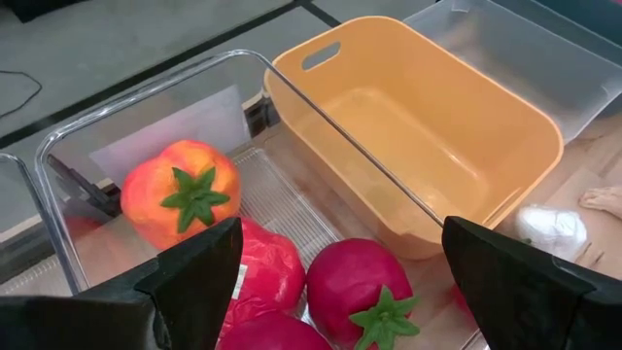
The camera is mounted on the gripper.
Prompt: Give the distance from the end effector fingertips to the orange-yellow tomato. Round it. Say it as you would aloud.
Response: fourteen centimetres

